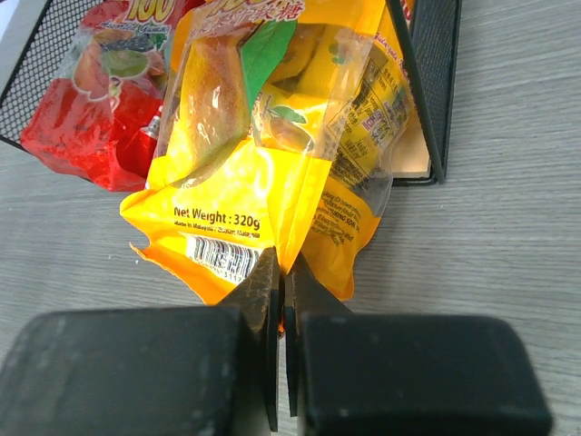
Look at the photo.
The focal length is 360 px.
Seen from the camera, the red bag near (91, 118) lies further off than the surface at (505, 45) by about 1.9 in.
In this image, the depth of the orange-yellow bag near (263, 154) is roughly 5.5 in.
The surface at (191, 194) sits 6.3 in from the camera.
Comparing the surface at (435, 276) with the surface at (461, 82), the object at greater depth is the surface at (461, 82).
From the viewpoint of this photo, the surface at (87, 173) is 9.7 in away.
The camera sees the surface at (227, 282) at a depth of 6.2 in.
